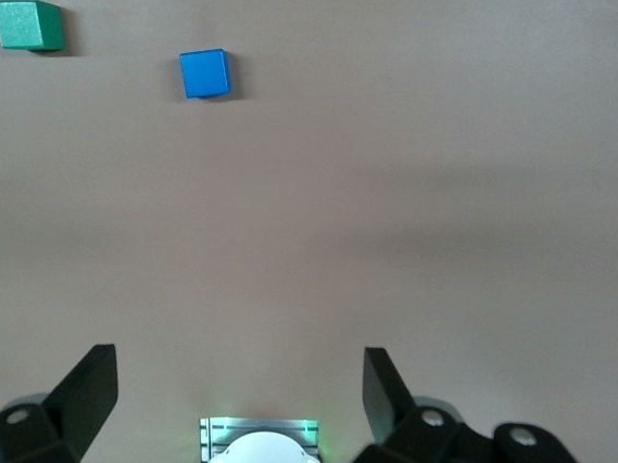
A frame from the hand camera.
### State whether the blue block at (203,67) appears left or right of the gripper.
Left

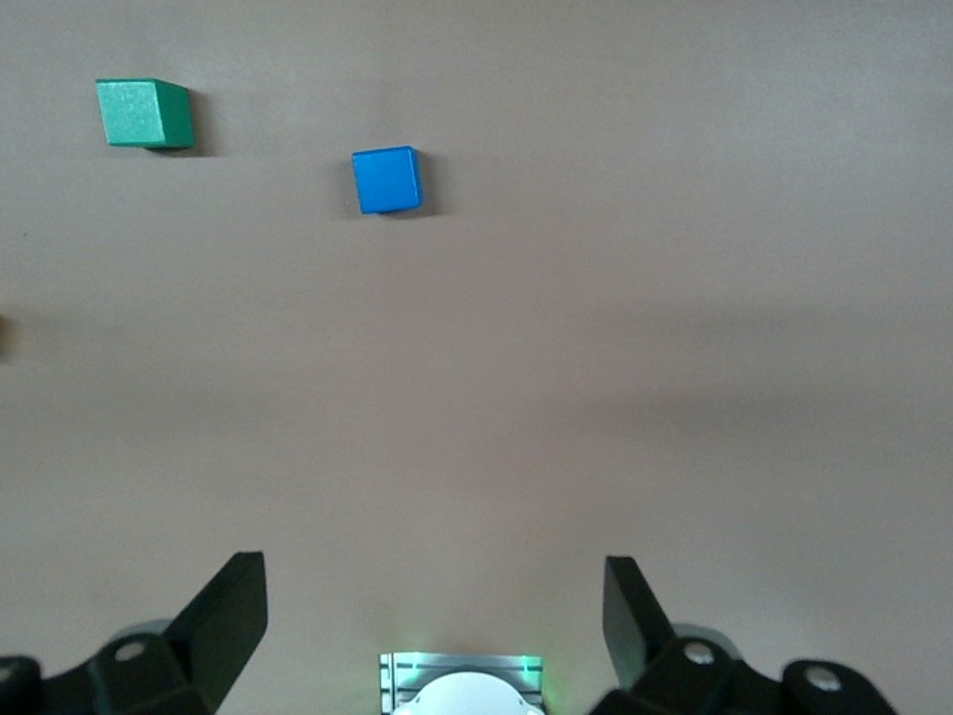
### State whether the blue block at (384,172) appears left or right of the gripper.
Left

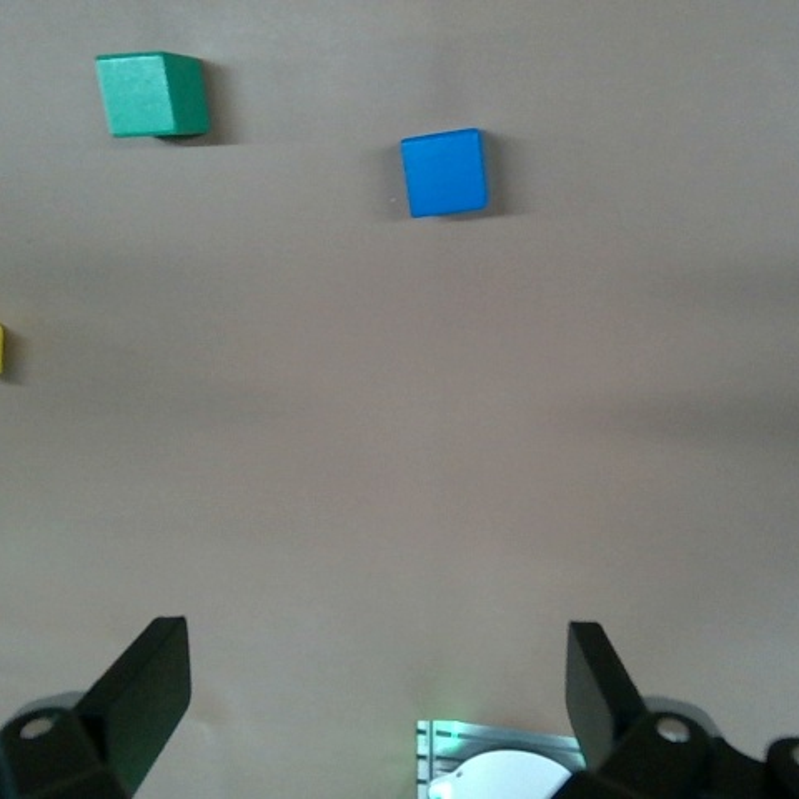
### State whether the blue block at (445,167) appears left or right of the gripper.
Right

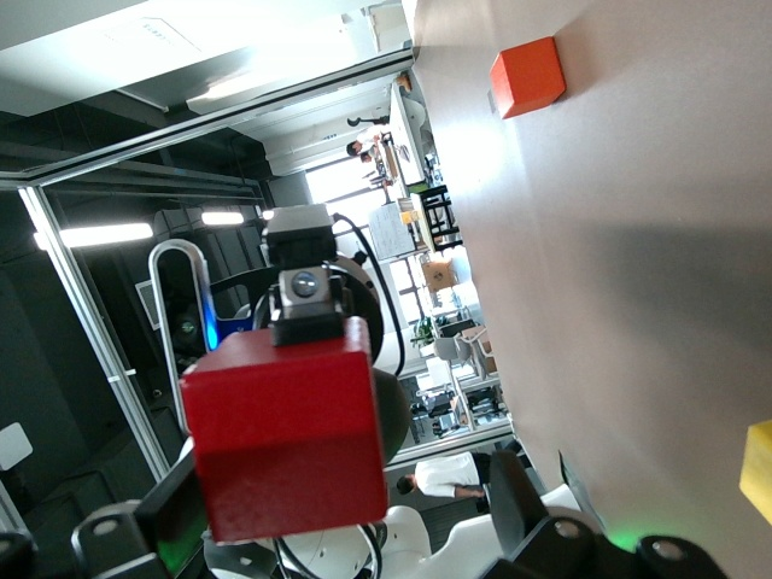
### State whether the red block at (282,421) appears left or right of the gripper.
Left

